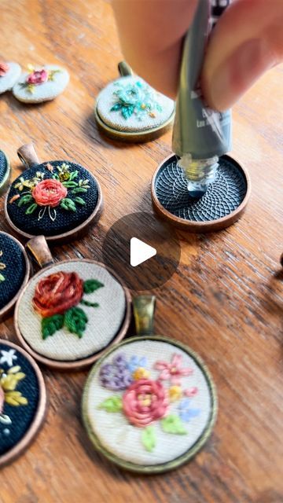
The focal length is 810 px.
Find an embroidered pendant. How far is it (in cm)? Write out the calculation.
Location: (148, 400)
Endpoints: (147, 296), (150, 472)
Apparent span = √((150 − 147)² + (472 − 296)²) = 176 px
Physical span ≈ 4.1 cm
Depth = focal length × physical span / apparent span = 810 × 4.1 / 176 = 18.9 cm
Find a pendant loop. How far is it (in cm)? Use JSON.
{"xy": [144, 313], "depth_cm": 19.8}
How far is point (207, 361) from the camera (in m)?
0.197
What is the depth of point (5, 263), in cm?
21.7
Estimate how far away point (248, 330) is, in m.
0.202
